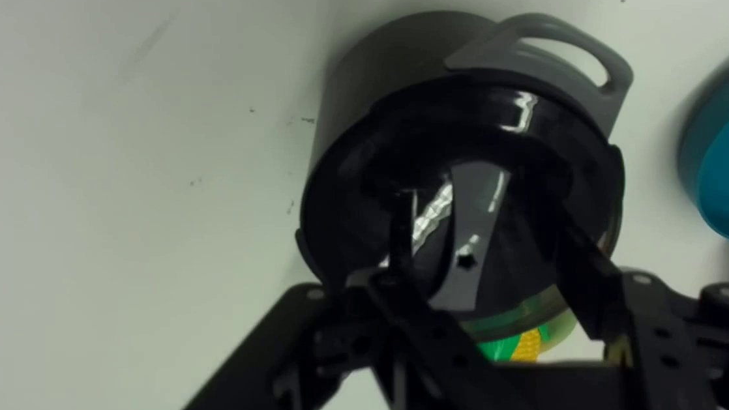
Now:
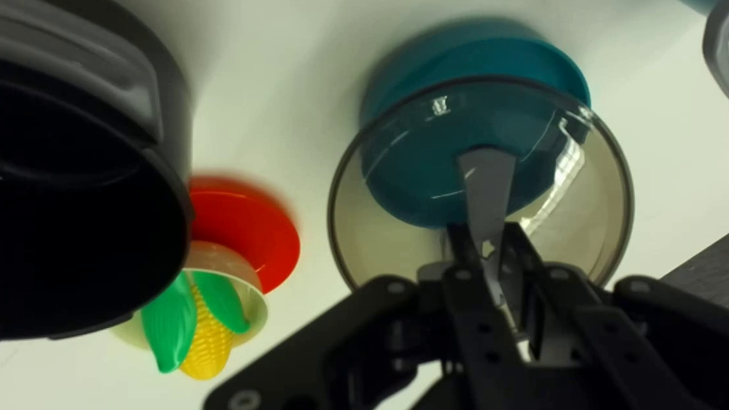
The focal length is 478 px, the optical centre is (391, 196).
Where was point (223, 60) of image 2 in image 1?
hidden
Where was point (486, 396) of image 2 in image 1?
on the gripper
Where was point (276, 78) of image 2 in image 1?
hidden
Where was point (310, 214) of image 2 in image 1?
hidden
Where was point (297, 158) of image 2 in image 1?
hidden
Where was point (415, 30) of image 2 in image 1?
out of view
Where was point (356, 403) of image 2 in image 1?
on the gripper
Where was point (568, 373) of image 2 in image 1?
on the gripper
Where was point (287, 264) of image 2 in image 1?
hidden
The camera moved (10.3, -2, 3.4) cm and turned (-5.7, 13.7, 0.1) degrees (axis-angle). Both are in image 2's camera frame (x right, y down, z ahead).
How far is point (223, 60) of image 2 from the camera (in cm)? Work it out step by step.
In image 1: hidden, so can't triangulate
Depth by eye: about 20.5 cm
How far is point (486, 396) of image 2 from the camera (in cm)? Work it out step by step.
In image 1: it moves with the camera, so can't triangulate
Depth by eye: about 7.7 cm
